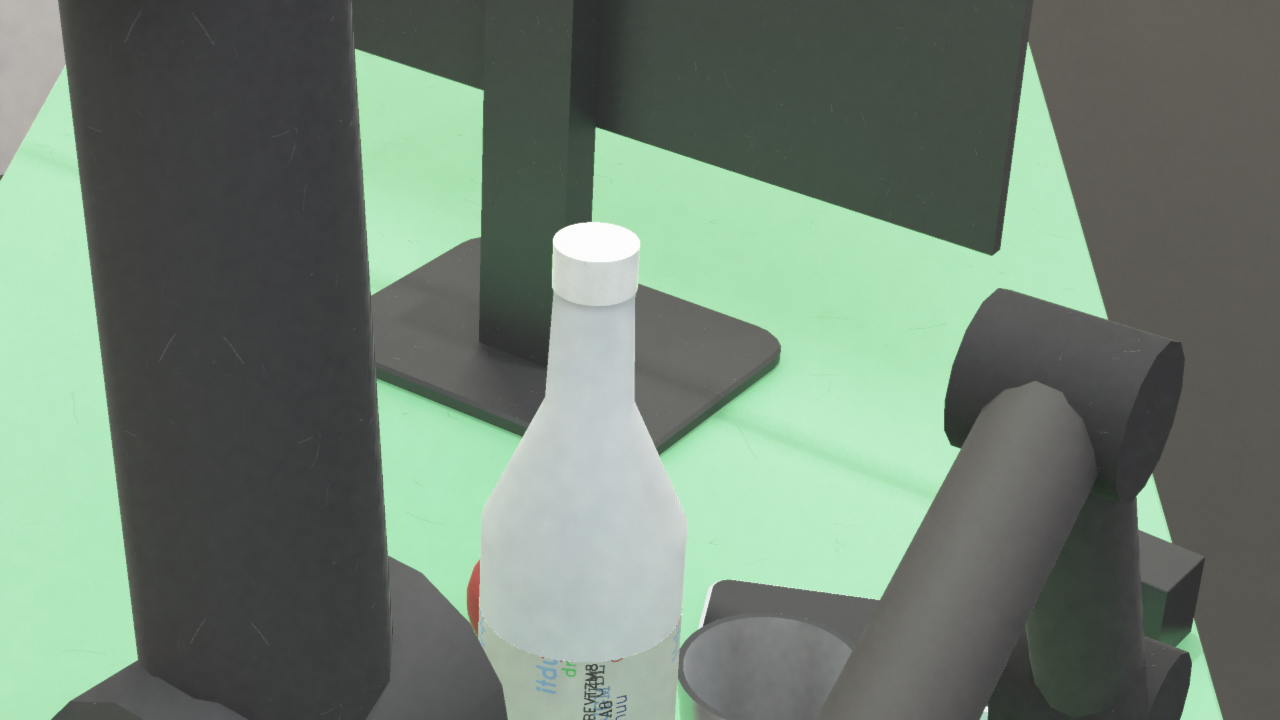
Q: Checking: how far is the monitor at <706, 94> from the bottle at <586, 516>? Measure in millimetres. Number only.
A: 431
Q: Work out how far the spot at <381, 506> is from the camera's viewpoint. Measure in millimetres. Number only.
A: 752
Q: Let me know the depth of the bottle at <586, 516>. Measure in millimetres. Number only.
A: 894
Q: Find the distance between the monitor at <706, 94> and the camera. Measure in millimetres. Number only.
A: 1277
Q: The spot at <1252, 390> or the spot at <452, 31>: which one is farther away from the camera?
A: spot at <1252, 390>
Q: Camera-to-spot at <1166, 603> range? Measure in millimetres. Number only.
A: 1163
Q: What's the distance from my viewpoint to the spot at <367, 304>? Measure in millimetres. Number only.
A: 720
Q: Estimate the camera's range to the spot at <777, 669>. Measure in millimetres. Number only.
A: 1051
